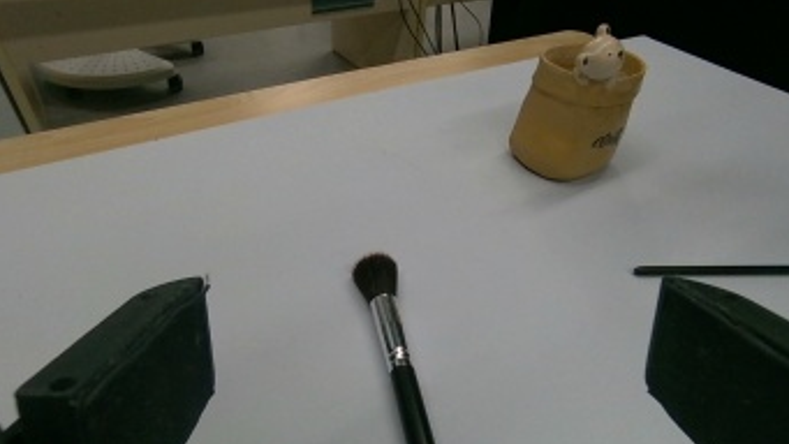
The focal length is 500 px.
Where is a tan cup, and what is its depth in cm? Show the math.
Location: (572, 116)
Opposite edges: (528, 92), (624, 128)
Size in pixels = sqrt((624 - 528)^2 + (128 - 92)^2) = 103 px
Real size: about 7.3 cm
Distance = focal length * real size / size in pixels = 500 * 7.3 / 103 = 35.4 cm
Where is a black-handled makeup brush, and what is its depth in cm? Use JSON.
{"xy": [375, 271], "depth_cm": 27.7}
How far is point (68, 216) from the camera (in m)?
0.32
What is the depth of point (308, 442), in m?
0.22
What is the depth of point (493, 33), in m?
1.49
